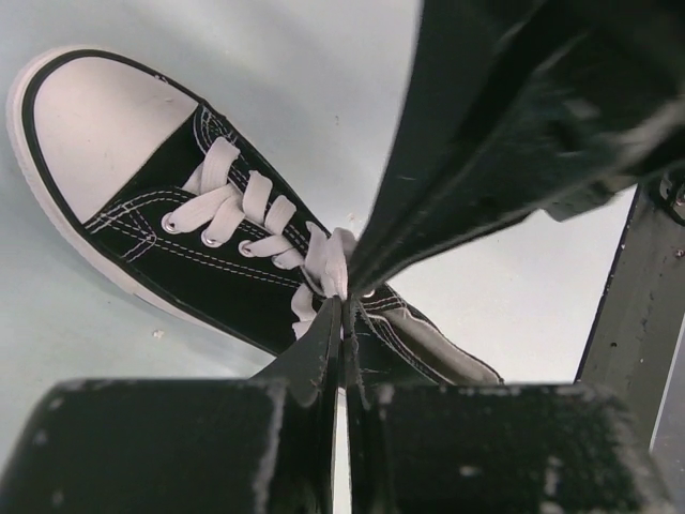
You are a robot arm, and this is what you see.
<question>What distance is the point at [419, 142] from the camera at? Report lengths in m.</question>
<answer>Approximately 0.11 m.</answer>
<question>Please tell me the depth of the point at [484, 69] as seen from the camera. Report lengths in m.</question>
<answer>Close to 0.08 m.</answer>
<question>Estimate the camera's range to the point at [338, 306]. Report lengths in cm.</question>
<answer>14 cm.</answer>
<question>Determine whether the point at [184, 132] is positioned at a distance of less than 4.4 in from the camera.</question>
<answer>No</answer>
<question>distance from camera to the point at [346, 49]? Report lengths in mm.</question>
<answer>257 mm, roughly.</answer>
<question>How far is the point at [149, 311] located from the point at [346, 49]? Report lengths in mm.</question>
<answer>190 mm or so.</answer>
